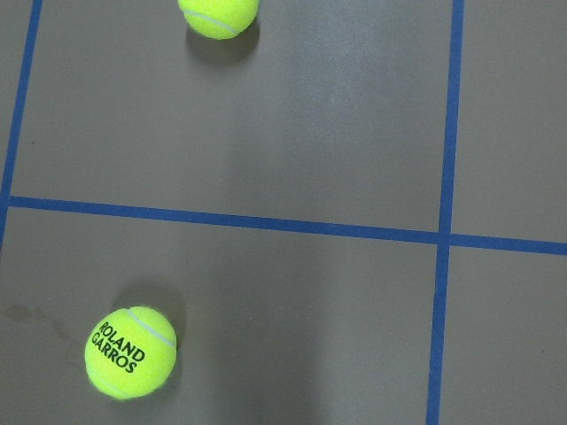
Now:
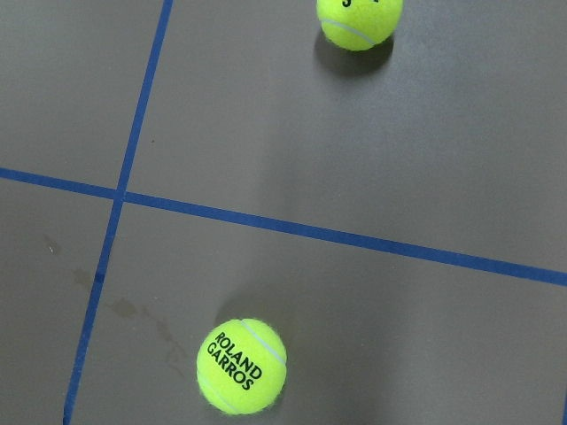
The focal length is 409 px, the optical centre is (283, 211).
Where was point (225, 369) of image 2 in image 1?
[108, 356]
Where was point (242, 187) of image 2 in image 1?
[126, 180]
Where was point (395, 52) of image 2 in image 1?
[262, 38]
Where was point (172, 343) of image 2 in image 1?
[70, 342]
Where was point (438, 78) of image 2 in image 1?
[303, 61]
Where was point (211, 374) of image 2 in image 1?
[96, 363]
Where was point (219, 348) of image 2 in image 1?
[102, 337]
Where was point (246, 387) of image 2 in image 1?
[130, 370]
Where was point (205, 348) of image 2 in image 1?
[90, 339]
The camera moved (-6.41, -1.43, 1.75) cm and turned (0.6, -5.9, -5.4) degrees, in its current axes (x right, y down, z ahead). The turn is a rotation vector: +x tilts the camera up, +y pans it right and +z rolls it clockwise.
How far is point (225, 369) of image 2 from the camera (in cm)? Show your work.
Match in image 1: (108, 356)
Lens distortion: small
With the camera's turn undone = (108, 356) rotated by (-0.6, 5.9, 5.4) degrees = (143, 340)
Disparity in x = 143 - 225 = -82 px
Pixels from centre = 143 - 283 = -140 px
Depth = (focal length * move right - pixels from centre * move ahead) / disparity = (409 * (-6.41) - (-140) * 1.75) / (-82) = (-2621.69 - (-245)) / (-82) = -2376.69 / (-82) = 29.0 cm
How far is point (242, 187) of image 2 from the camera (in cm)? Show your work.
Match in image 1: (126, 180)
Lens distortion: small
With the camera's turn undone = (126, 180) rotated by (-0.6, 5.9, 5.4) degrees = (176, 173)
Disparity in x = 176 - 242 = -66 px
Pixels from centre = 176 - 283 = -107 px
Depth = (focal length * move right - pixels from centre * move ahead) / disparity = (409 * (-6.41) - (-107) * 1.75) / (-66) = (-2621.69 - (-187.25)) / (-66) = -2434.44 / (-66) = 36.9 cm
